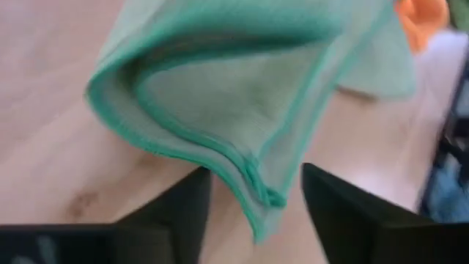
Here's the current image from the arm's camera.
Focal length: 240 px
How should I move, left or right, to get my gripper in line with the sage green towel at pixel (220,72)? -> left
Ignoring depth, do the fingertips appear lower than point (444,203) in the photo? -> no
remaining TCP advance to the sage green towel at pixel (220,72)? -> 7.6 cm
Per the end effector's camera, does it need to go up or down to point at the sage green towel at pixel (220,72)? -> up
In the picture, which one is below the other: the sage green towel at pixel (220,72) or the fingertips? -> the fingertips
